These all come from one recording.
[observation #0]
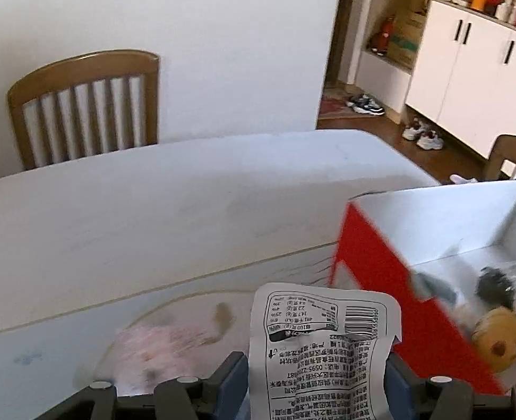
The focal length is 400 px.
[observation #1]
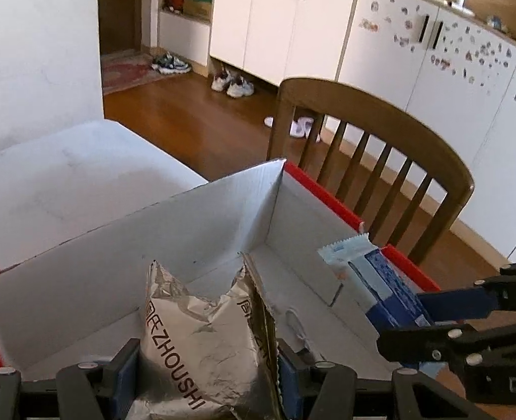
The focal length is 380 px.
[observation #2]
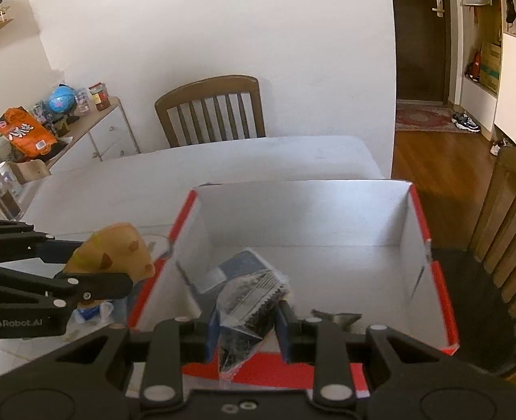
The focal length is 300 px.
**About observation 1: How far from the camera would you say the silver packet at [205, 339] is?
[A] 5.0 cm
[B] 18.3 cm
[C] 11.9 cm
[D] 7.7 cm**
[C]

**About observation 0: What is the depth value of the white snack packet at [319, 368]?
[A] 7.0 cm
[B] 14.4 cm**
[B]

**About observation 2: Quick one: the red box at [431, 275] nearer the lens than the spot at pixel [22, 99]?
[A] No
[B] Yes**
[B]

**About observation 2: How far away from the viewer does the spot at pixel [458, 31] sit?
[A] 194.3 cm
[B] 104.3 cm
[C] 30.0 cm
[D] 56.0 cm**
[A]

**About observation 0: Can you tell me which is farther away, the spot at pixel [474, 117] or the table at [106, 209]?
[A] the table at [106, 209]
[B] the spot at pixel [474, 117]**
[B]

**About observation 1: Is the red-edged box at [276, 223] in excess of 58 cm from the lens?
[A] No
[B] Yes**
[A]

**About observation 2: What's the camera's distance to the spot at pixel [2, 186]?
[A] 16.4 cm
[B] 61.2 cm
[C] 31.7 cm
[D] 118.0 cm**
[B]

